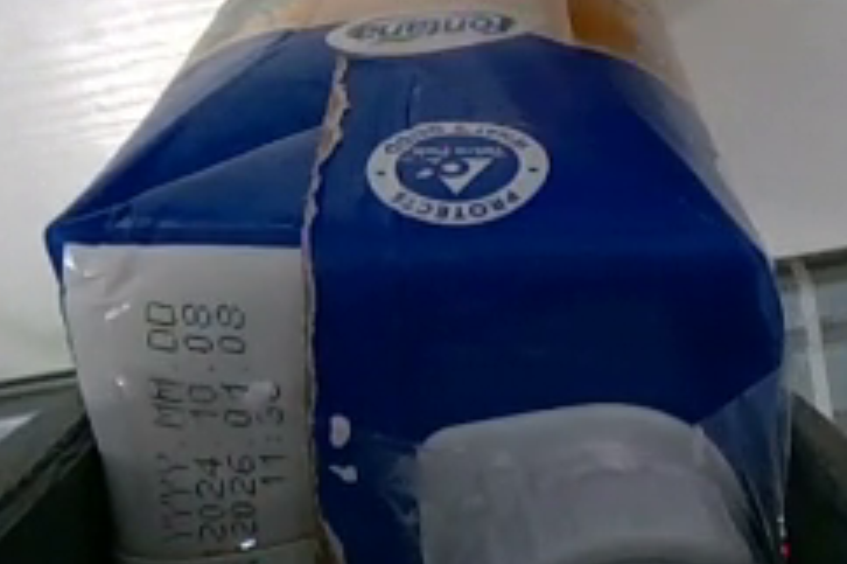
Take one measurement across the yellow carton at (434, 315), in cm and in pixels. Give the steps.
Actual size: about 5.9 cm
Opposite edges: (64, 315), (782, 315)
Size in the image = 782 - 64 = 718 px
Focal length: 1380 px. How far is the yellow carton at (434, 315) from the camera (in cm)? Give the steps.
Depth = focal length * actual size / size in the image = 1380 * 5.9 / 718 = 11.3 cm
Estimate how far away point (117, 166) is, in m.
0.119
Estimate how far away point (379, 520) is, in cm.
11.6
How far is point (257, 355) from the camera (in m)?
0.111
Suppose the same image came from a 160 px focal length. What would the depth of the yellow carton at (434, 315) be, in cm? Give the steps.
Depth = focal length * actual size / size in the image = 160 * 5.9 / 718 = 1.3 cm
